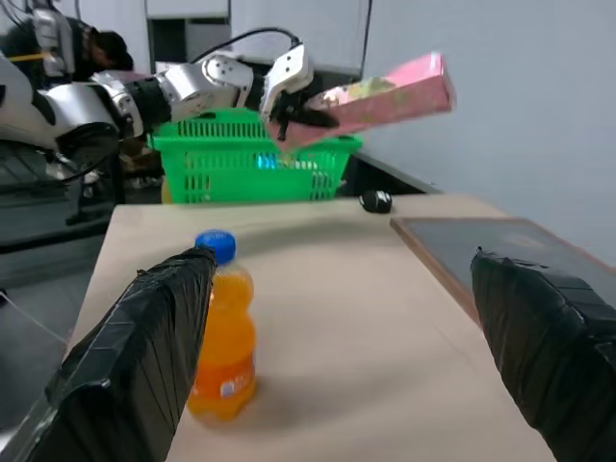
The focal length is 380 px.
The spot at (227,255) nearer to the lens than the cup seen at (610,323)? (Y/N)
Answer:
cup not found
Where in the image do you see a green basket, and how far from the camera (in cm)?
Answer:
(252,158), 65.1 centimetres
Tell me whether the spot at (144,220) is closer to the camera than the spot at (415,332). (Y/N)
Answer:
N
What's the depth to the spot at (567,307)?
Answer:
6.6 centimetres
